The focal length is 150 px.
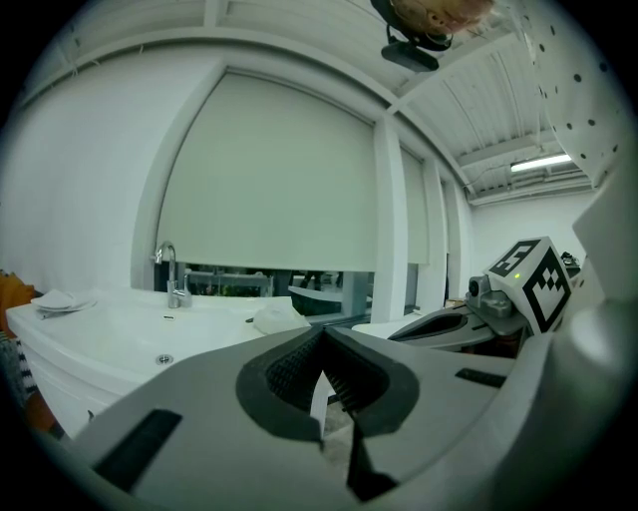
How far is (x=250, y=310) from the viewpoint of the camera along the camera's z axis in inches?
22.33

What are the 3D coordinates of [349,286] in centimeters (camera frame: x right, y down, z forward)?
(31.5, 37.7, 156.4)

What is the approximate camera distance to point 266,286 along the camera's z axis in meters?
1.336

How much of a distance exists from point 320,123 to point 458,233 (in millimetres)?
2640

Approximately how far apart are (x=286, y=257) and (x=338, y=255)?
0.376 meters

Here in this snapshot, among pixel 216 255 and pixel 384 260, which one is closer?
pixel 216 255

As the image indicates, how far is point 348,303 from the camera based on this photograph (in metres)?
1.552

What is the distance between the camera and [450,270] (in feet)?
6.784

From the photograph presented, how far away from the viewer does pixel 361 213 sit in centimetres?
118.3

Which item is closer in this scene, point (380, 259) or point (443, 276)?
point (380, 259)

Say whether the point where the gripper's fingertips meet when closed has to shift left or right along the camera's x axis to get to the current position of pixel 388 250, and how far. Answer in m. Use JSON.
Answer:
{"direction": "right", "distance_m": 0.553}

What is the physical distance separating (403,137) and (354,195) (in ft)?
4.171

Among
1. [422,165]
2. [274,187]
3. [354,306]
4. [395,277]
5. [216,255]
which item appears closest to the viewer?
[216,255]

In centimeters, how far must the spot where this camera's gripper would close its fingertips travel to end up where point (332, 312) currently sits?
170.6

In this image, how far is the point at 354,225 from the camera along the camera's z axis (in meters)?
1.146

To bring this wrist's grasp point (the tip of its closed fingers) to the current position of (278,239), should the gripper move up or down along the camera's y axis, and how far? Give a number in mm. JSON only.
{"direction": "up", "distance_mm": 129}

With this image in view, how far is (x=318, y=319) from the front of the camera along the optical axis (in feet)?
4.465

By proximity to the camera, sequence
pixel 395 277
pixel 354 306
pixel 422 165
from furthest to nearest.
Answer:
pixel 422 165, pixel 354 306, pixel 395 277

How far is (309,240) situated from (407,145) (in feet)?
6.244

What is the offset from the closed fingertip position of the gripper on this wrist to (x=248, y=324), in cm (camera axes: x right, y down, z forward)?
(-25.9, 20.6, 36.3)

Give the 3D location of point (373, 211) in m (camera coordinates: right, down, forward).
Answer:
(0.466, -0.353, 1.247)

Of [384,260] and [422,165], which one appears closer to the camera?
[384,260]

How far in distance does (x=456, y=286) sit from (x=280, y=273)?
8.975ft

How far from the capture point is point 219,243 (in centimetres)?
73.6

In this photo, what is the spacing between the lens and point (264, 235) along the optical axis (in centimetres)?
84.8

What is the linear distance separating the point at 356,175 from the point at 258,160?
2.557 ft

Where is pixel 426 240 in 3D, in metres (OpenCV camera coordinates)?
(1.373, -0.149, 1.708)
